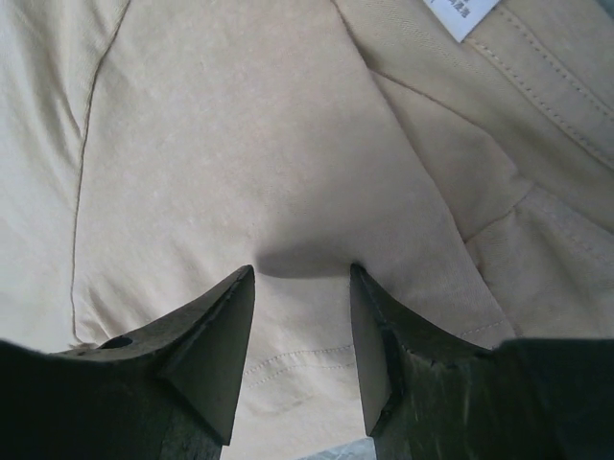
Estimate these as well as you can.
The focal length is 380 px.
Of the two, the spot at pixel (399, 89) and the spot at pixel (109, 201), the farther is the spot at pixel (109, 201).
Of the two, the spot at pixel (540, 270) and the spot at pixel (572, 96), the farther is the spot at pixel (540, 270).
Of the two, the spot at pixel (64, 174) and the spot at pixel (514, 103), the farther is the spot at pixel (64, 174).
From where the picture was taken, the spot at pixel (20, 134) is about 17.0 cm away.
